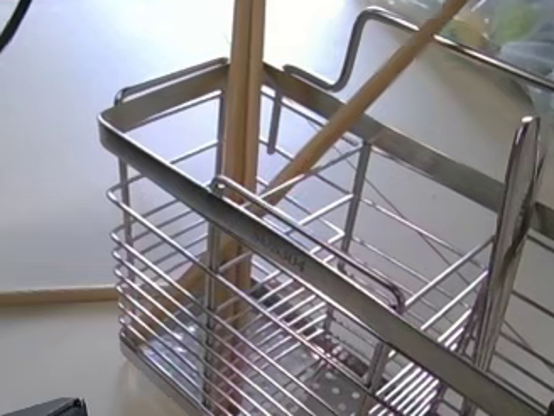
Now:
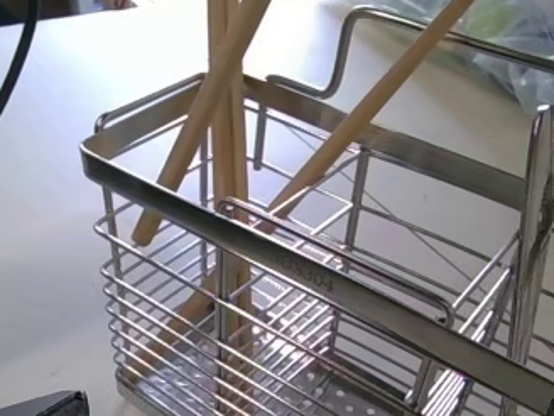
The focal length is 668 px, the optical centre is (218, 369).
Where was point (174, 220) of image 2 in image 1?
[177, 195]
